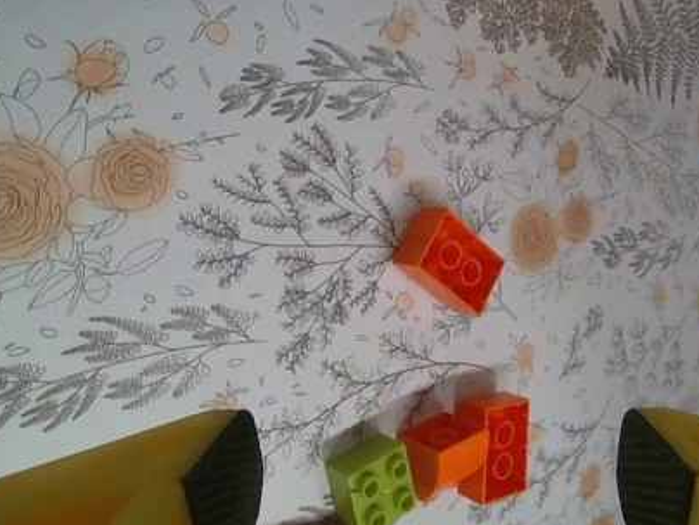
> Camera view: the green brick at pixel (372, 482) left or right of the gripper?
left
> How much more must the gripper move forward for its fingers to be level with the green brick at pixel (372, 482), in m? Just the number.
0.136
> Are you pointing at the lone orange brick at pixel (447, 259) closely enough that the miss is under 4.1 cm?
No
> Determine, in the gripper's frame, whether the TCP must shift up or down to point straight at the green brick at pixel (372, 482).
down
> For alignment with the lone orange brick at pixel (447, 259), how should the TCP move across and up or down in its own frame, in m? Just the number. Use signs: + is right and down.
0.007, 0.093
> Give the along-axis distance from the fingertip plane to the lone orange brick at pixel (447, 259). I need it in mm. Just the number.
200
